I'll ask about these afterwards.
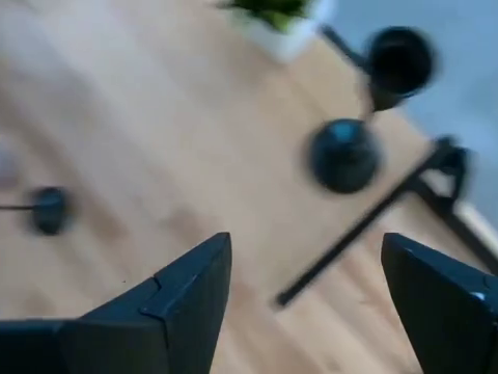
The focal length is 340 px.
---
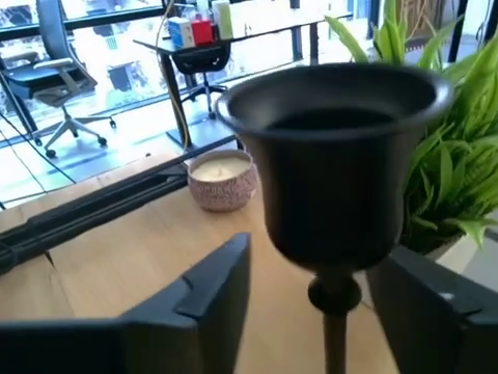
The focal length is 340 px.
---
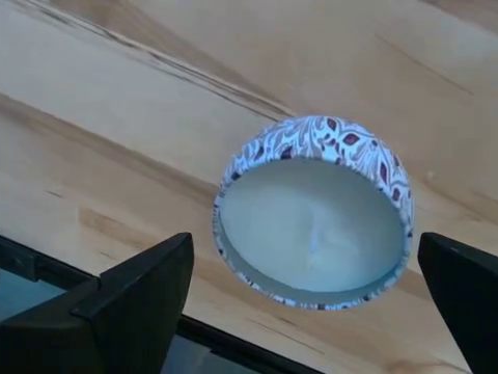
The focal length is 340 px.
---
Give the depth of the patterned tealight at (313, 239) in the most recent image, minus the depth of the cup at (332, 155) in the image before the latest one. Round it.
2 in.
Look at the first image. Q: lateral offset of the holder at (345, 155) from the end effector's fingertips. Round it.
Right: 2 in.
